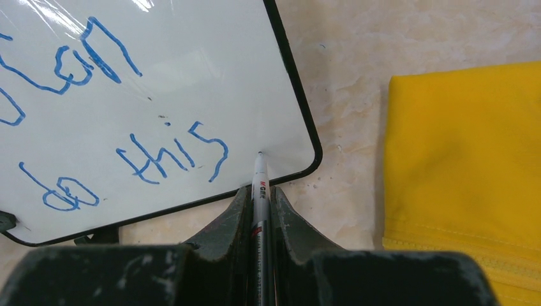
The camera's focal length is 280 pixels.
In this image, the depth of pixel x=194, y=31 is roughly 14.7 cm.
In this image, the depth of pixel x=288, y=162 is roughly 19.9 cm.
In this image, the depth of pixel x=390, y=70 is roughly 24.7 cm.
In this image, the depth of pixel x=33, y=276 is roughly 3.2 cm.
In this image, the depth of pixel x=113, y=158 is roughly 19.8 cm.
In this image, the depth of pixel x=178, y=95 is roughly 16.8 cm.
